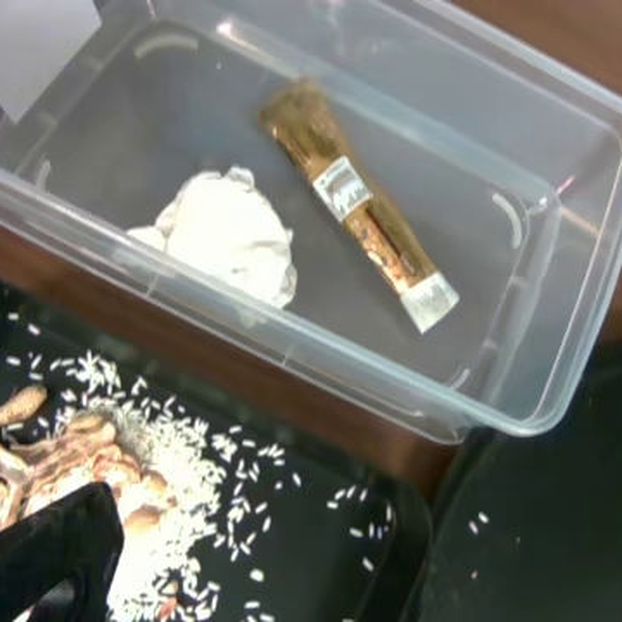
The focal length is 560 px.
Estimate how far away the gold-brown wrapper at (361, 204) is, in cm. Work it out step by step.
Real span ≈ 3.0 cm
Endpoints: (341, 220), (382, 189)
Apparent span = √((382 - 341)² + (220 - 189)²) = 51 px
Depth = focal length · real span / apparent span = 560 · 3.0 / 51 = 32.9 cm
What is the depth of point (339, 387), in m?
0.32
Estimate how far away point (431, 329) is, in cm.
34.1
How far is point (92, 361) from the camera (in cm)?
29.9
